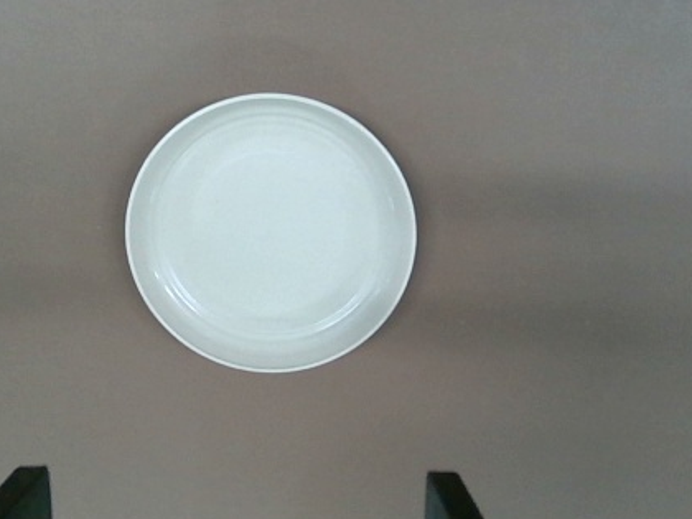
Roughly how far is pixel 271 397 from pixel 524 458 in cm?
20.9

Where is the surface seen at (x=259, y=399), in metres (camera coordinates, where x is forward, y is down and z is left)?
(0.498, 0.110, 0.068)

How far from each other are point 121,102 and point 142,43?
0.139ft

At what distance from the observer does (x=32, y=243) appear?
17.67 inches

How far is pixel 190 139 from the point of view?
42.0 centimetres

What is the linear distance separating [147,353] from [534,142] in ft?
1.06

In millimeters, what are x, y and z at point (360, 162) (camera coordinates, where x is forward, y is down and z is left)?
(435, -66, -9)

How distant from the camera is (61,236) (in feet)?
1.47

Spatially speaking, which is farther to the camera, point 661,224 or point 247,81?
point 661,224

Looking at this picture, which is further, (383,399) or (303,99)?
(383,399)

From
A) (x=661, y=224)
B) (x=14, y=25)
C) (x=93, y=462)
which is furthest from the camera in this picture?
(x=93, y=462)

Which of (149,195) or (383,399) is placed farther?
(383,399)

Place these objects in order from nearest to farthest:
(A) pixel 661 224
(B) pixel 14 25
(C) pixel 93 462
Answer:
(B) pixel 14 25
(A) pixel 661 224
(C) pixel 93 462

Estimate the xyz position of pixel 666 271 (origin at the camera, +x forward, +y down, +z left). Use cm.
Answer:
(48.3, 0.8, -23.1)

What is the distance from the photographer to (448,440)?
0.52m

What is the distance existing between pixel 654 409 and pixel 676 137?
0.689ft

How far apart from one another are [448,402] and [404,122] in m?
0.22

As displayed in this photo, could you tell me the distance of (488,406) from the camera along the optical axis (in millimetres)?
509

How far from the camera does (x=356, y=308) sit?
0.47 meters

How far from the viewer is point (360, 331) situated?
468 mm

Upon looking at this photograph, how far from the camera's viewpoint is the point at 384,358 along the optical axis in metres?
0.49

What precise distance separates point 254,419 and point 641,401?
11.85 inches

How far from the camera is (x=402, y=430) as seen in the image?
1.681ft
